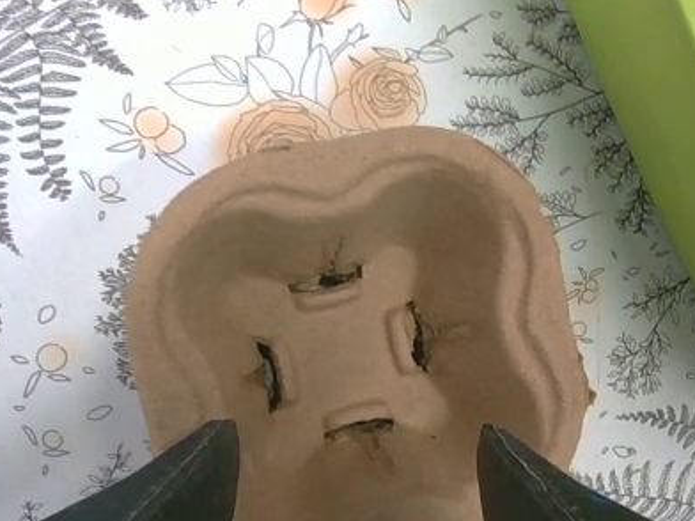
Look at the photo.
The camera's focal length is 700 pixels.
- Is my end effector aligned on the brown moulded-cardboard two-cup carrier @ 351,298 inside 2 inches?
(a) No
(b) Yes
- b
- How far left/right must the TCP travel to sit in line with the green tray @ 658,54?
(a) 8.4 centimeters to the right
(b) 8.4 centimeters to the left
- a
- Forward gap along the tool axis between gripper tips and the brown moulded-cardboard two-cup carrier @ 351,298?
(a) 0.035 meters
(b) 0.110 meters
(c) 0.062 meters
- c
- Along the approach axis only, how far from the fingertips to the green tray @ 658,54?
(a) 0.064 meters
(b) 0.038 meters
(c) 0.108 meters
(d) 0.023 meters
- c
